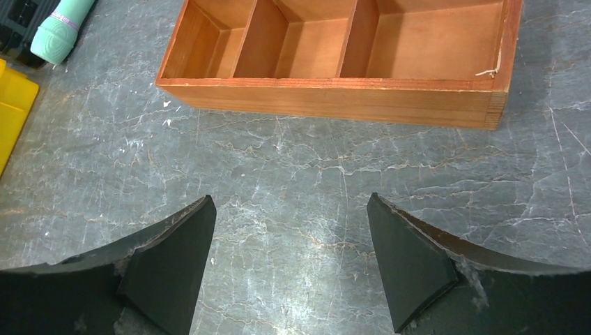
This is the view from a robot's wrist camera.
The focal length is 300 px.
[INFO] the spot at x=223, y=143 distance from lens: 28 centimeters
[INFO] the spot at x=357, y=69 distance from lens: 21 centimeters
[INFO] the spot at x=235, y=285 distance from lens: 23 centimeters
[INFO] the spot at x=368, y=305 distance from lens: 18 centimeters
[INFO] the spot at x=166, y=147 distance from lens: 31 centimeters
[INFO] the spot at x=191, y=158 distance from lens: 29 centimeters
